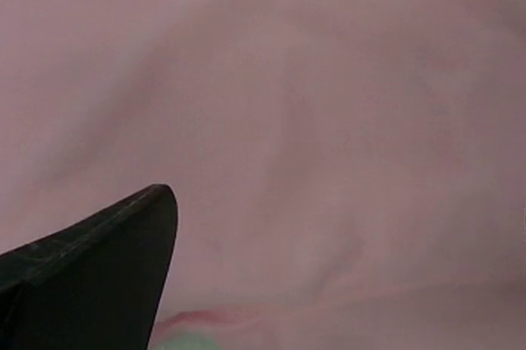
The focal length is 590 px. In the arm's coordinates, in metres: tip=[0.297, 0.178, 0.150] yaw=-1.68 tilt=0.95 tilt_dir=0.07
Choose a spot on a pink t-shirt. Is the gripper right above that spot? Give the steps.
Pink t-shirt: pixel (296, 60)
Going straight down, the gripper lands at: (418, 171)
Gap right in the picture ≈ -0.065 m
Gap up in the picture ≈ 0.058 m
Picture right, in the arm's axes = (cos(yaw), sin(yaw)) = (cos(-1.68), sin(-1.68)) = (-0.109, -0.994)
Picture up, in the arm's axes = (-sin(yaw), cos(yaw)) = (0.994, -0.109)
Move = gap right × picture right + gap up × picture up = -0.065 × (-0.109, -0.994) + 0.058 × (0.994, -0.109) = (0.065, 0.058) m
Goal = tip + move = (0.297, 0.178) + (0.065, 0.058) = (0.362, 0.236) m
Distance to move = √(0.065² + 0.058²) = 0.087 m
Lined up (within 0.02 m)? 0.087 ≥ 0.02, so no
